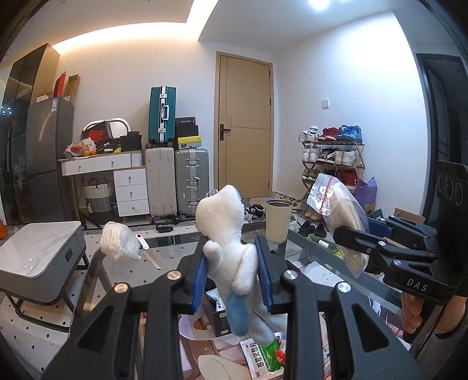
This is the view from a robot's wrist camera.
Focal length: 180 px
How wide is the cream tumbler from the gripper's point of view (cm)? Round it. -> About 7cm.
What's the end-to-end length of the cream tumbler (cm)? Round it. -> About 14cm.
Work out whether the shoe rack or the cream tumbler is the more distant one. -> The shoe rack.
